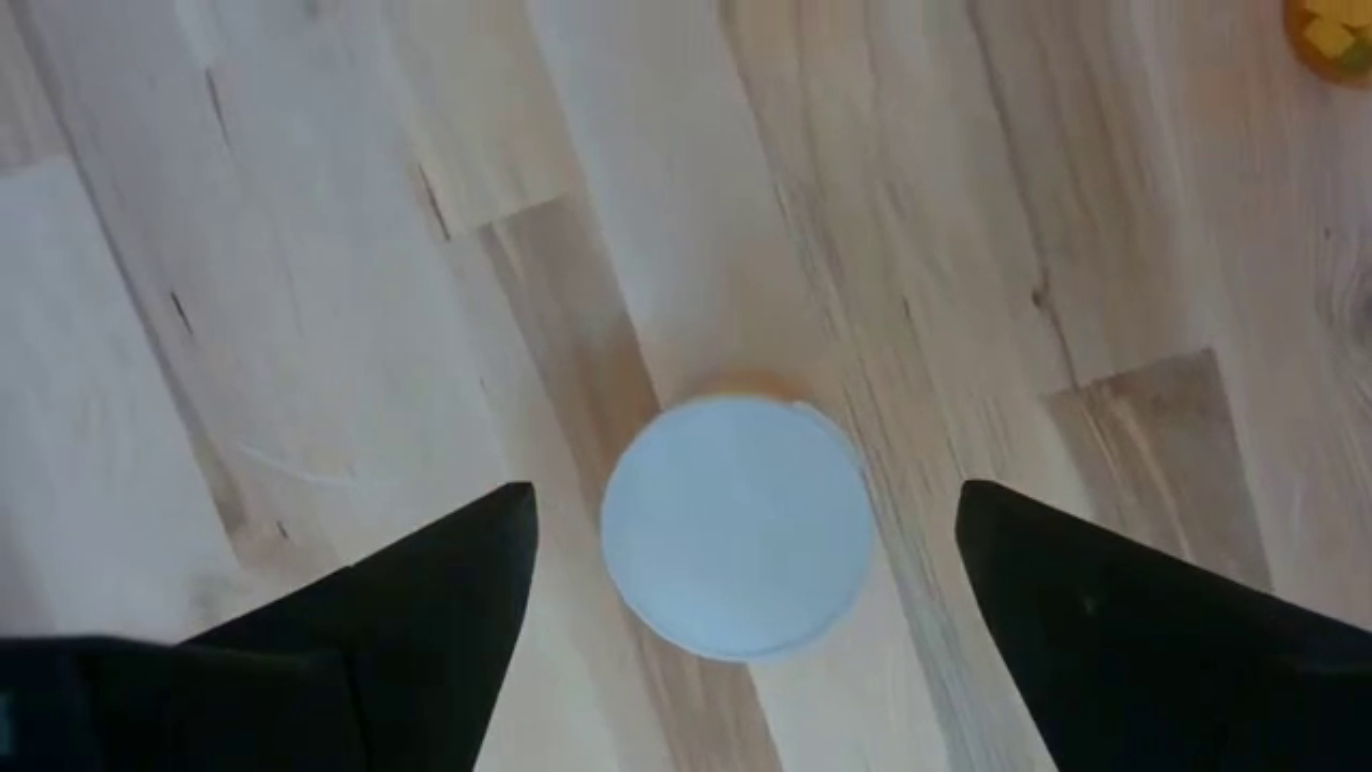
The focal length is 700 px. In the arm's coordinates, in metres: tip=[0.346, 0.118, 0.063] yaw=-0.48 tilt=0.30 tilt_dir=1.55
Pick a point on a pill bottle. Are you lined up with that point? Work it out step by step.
Pill bottle: at (740, 526)
Going straight down, the gripper lands at: (756, 510)
Error right in the picture ≈ -0.002 m
Error up in the picture ≈ -0.003 m
Picture right, in the arm's axes = (cos(yaw), sin(yaw)) = (cos(-0.48), sin(-0.48)) = (0.887, -0.462)
Picture up, in the arm's axes = (-sin(yaw), cos(yaw)) = (0.462, 0.887)
Move = error right * picture right + error up * picture up = -0.002 * (0.887, -0.462) + (-0.003) * (0.462, 0.887) = (-0.003, -0.002) m
Target = tip + move = (0.346, 0.118) + (-0.003, -0.002) = (0.343, 0.116) m
Length of the move = sqrt((-0.003)^2 + (-0.002)^2) = 0.004 m
Lined up (within 0.02 m)? 0.004 < 0.02, so yes
